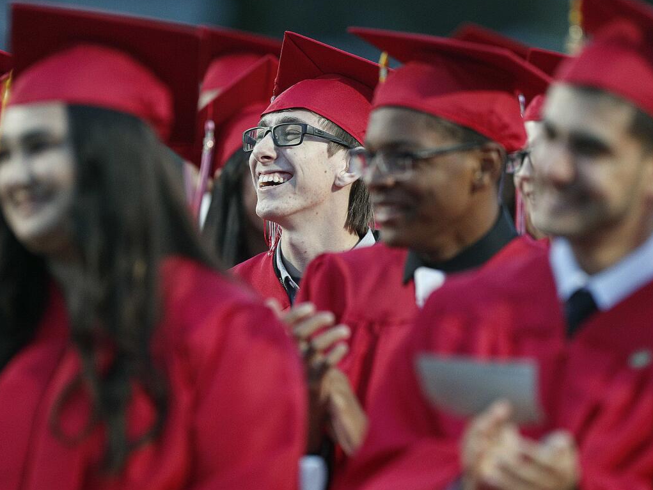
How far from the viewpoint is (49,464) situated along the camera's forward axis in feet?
18.4

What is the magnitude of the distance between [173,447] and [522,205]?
16.3 ft

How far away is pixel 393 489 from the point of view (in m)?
5.75

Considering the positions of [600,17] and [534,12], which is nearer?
[600,17]

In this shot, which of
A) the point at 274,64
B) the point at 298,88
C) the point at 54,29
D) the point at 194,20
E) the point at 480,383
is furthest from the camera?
the point at 194,20

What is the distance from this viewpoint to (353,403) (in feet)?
23.3

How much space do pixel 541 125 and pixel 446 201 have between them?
1503 mm

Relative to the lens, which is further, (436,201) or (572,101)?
(436,201)

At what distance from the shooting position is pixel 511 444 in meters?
5.11

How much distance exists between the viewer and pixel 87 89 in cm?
594

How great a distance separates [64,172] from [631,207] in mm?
1217

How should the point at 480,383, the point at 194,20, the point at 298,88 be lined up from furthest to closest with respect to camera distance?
the point at 194,20, the point at 298,88, the point at 480,383

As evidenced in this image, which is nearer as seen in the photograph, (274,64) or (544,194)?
(544,194)

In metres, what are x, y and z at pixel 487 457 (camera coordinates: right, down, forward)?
(0.31, 0.41, 5.13)

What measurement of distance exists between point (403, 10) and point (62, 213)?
6746 centimetres

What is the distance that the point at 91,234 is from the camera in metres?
5.72

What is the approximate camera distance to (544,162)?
5693 mm

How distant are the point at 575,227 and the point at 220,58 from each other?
871 cm

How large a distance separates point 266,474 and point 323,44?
4791 mm

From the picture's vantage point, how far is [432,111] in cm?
736

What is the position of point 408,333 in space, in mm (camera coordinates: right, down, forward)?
(191, 207, 6251)

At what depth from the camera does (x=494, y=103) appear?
7.59m

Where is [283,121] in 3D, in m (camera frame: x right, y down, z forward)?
(-0.16, -0.47, 10.22)
